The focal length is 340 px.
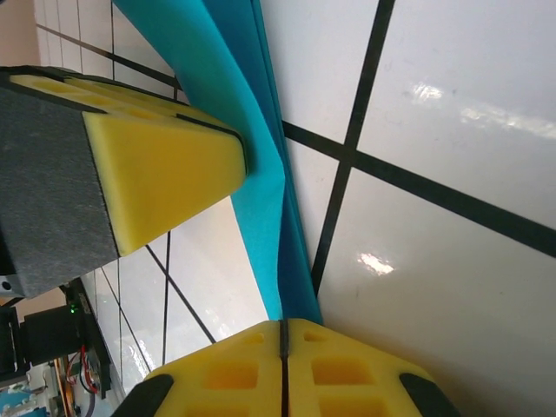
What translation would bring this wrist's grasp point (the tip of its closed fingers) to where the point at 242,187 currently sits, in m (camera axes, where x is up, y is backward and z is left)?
(0.042, -0.016, 0.013)

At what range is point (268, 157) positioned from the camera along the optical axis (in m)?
0.096

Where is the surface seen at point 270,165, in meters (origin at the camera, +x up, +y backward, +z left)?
(0.013, -0.096, 0.002)

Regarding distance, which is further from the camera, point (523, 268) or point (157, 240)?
point (157, 240)

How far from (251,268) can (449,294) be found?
0.212 ft

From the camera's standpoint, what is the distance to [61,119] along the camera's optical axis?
0.248 feet

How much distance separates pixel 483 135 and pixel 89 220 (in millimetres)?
86

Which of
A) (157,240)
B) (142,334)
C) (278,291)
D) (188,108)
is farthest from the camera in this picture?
(142,334)

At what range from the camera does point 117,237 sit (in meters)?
0.085

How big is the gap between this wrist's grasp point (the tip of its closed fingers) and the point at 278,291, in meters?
0.013

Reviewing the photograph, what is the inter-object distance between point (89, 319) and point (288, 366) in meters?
0.441

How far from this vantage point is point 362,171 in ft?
0.252

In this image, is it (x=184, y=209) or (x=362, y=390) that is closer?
(x=362, y=390)

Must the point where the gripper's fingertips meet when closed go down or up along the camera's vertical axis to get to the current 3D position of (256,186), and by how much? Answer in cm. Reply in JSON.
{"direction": "up", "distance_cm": 4.2}

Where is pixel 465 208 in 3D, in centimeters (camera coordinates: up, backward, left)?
(0.1, -6.0, -3.3)

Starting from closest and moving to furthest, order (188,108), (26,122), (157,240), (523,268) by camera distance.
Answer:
(523,268), (26,122), (188,108), (157,240)

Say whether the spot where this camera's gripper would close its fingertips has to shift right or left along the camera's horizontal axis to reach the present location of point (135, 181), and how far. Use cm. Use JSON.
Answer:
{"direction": "left", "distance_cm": 3.6}

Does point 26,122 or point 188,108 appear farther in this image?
point 188,108

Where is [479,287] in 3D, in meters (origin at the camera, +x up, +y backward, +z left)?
(-0.013, -0.060, -0.036)

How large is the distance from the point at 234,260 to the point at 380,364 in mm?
72

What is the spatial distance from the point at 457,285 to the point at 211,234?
0.319ft

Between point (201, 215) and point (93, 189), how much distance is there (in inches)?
2.57

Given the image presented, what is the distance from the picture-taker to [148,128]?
8.2 cm

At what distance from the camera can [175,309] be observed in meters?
0.186

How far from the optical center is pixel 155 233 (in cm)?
8.8

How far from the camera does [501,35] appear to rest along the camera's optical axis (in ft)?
0.172

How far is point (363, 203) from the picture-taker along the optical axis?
78 mm
